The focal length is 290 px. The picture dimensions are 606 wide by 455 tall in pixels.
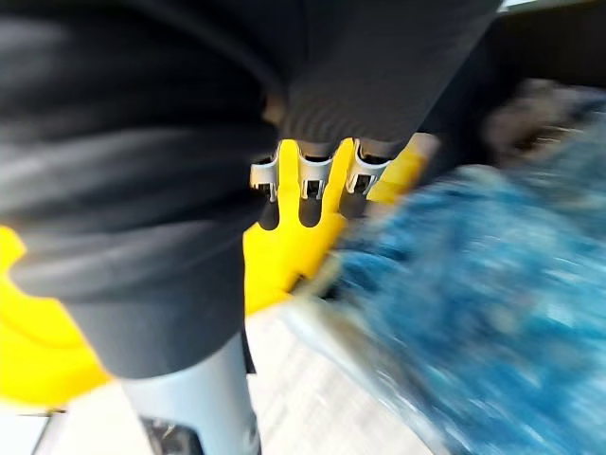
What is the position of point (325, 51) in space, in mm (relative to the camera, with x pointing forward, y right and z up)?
(54, 6, 35)

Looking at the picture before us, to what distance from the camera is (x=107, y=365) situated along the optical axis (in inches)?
2.49

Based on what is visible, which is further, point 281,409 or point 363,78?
point 281,409

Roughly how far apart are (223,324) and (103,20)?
0.06m

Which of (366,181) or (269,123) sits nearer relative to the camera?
(269,123)

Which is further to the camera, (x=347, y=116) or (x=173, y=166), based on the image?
(x=347, y=116)

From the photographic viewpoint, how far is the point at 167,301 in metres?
0.06

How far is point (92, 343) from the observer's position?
6.1 centimetres

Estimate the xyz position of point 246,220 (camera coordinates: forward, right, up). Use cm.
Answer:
(6.1, -1.0, 0.4)

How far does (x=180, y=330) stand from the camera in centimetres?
6.1

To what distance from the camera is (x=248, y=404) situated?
0.09 meters

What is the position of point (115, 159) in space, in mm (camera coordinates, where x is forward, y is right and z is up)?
(42, -26, 12)

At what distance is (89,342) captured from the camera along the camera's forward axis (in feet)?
0.20

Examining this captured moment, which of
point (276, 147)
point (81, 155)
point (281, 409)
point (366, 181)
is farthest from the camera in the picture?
point (281, 409)

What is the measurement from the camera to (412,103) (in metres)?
0.07

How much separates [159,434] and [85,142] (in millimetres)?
71

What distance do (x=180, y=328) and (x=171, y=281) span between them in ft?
0.04

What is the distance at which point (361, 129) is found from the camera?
0.08 m

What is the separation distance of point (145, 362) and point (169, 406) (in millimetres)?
15

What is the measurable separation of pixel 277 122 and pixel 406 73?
0.097 ft

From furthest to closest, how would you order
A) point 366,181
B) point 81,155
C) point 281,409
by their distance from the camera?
point 281,409, point 366,181, point 81,155

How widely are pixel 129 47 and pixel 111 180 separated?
1.8 centimetres

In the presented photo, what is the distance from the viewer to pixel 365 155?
4.74 inches
